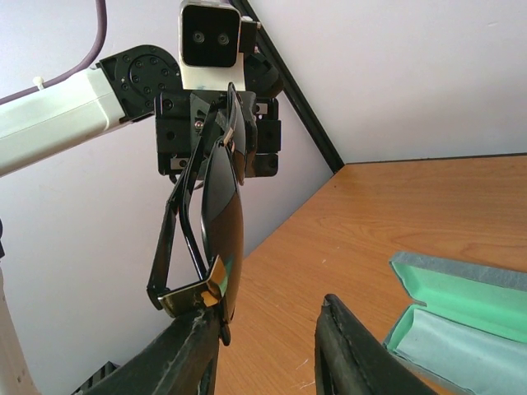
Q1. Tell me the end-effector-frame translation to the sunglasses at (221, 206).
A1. Left 1.3 cm / up 2.9 cm / forward 0.9 cm

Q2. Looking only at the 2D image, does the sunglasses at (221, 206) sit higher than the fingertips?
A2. Yes

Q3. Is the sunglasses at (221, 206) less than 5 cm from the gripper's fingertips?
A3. Yes

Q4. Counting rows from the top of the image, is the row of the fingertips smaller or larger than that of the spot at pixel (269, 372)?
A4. Smaller

